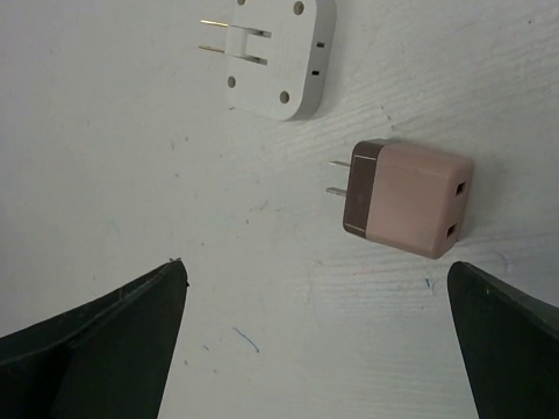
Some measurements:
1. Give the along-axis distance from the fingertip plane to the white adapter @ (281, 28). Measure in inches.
4.6 in.
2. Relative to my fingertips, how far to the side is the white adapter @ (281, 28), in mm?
17 mm left.
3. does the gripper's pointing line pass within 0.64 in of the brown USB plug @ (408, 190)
No.
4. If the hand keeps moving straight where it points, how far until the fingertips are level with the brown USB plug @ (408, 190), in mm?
39 mm.
